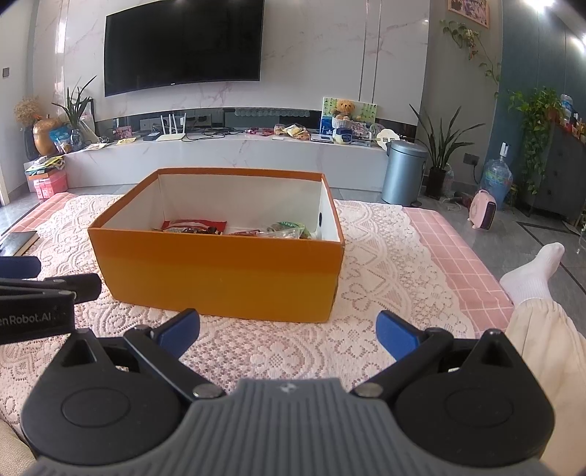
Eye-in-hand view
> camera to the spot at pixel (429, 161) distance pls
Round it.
About 184 cm.
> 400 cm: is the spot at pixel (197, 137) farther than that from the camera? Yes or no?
No.
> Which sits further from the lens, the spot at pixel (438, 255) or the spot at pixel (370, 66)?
The spot at pixel (370, 66).
